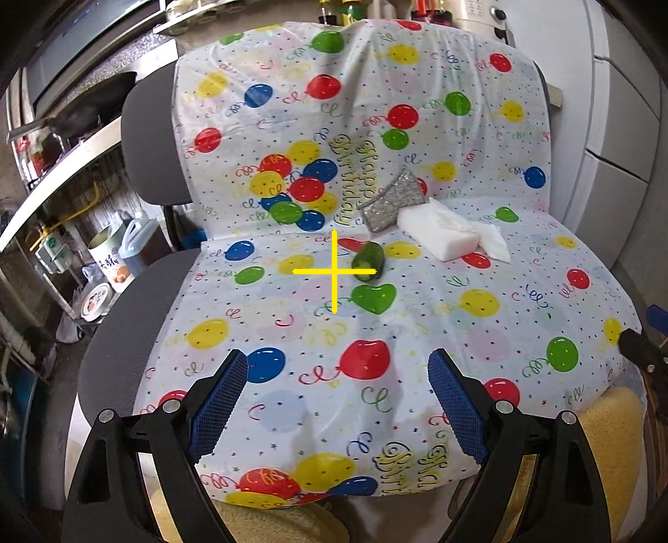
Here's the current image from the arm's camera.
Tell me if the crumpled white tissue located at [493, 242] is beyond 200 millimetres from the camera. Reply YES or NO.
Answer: YES.
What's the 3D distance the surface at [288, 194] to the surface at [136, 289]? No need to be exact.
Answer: It comes to 296 millimetres.
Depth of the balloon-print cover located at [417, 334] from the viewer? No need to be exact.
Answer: Estimated at 223 millimetres.
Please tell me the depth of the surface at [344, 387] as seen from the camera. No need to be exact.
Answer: Close to 196 millimetres.
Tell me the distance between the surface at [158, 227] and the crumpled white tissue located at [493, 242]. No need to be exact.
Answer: I'd say 1020 millimetres.
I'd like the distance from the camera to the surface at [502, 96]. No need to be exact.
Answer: Its depth is about 285 millimetres.
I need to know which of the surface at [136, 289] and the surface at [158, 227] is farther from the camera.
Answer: I'd go with the surface at [158, 227].
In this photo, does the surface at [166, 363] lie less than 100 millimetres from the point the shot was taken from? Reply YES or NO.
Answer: NO.
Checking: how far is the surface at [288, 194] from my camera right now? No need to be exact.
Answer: Looks like 372 millimetres.
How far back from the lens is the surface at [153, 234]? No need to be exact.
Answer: Somewhere near 750 millimetres.
